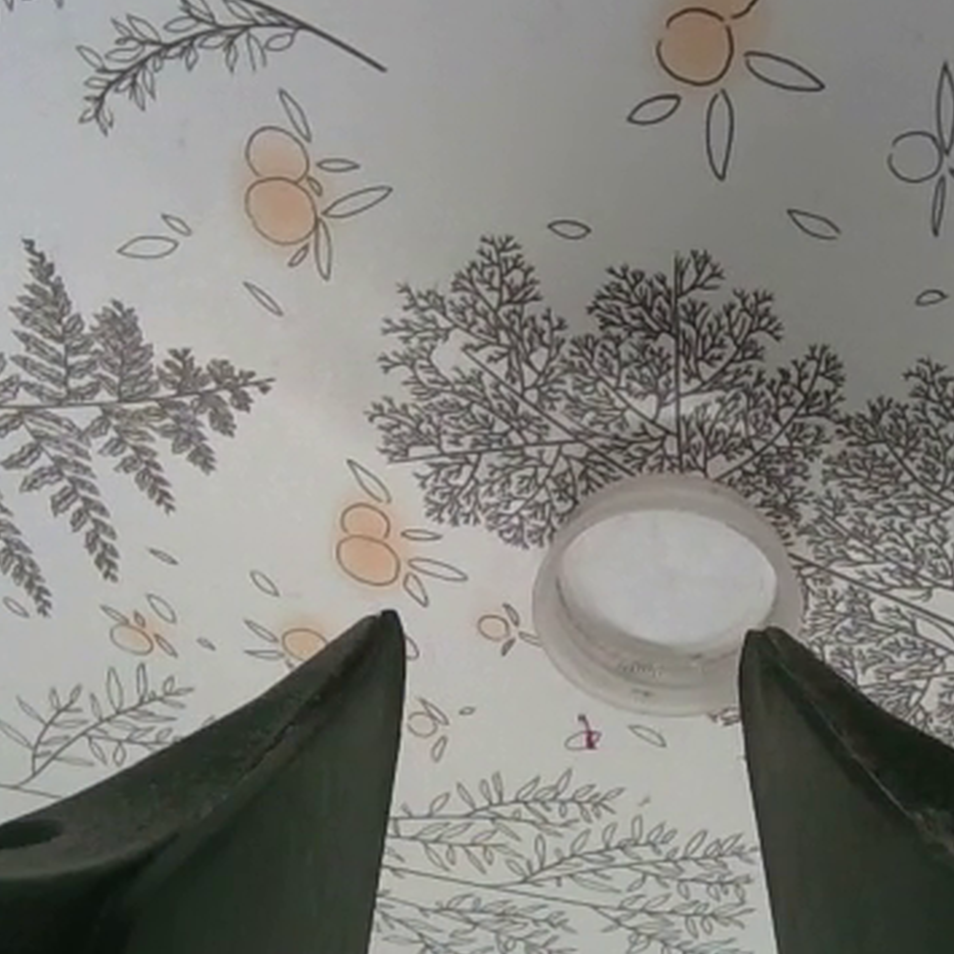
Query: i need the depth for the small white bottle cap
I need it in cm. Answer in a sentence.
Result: Measured from the camera, the small white bottle cap is 17.5cm away.
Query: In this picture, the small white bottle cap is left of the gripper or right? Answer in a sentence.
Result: To center on the small white bottle cap, the arm must translate right.
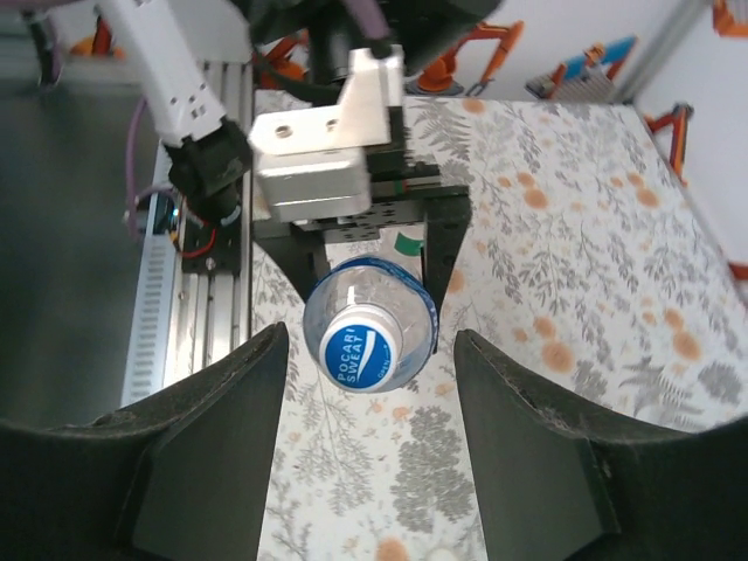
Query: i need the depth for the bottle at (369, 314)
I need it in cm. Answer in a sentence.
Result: Measured from the camera, the bottle at (369, 314) is 17.4cm away.
